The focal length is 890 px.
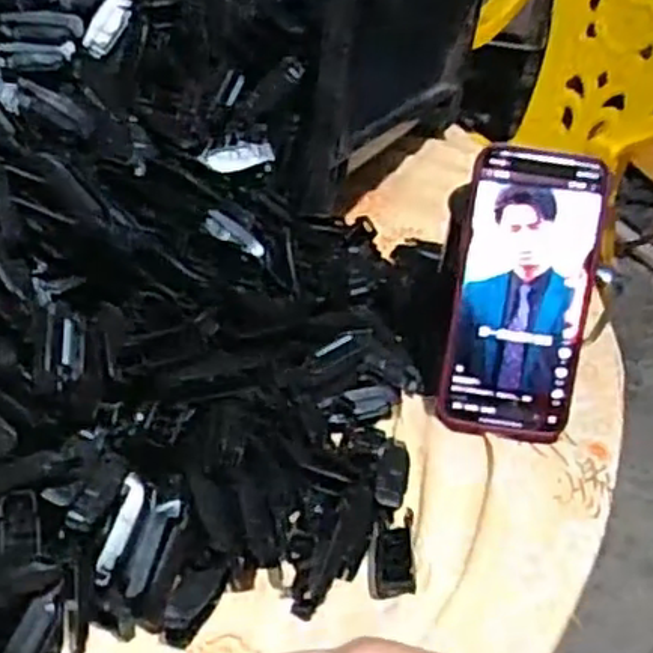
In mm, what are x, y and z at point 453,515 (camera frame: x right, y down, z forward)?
(67, 99, 460)

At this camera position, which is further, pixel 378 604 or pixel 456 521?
pixel 456 521

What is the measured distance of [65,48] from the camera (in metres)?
0.576

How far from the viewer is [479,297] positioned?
0.514 m

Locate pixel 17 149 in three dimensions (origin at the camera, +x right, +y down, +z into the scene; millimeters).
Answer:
(-151, -85, 446)

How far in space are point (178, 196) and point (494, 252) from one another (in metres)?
0.183

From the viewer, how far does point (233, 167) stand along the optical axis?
1.782 ft

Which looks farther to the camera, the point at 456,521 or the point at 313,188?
the point at 313,188

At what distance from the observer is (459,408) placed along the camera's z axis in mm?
519

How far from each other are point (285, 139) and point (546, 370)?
0.728ft

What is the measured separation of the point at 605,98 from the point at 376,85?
1305 millimetres

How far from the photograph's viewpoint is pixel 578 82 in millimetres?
1881

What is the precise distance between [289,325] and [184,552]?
0.151 m

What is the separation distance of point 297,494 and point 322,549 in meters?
0.040

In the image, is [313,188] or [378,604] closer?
[378,604]

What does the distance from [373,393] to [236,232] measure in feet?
0.398

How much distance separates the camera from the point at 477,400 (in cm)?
51.9

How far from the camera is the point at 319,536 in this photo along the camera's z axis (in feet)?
1.366

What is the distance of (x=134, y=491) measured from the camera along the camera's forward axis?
1.315 feet

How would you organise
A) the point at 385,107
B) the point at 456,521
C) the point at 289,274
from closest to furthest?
the point at 456,521 → the point at 289,274 → the point at 385,107

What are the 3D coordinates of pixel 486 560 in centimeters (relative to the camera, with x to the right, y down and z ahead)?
(8.1, 11.8, 44.0)

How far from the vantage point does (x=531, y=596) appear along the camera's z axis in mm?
422

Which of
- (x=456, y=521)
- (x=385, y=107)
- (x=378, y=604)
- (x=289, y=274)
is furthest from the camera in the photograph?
(x=385, y=107)
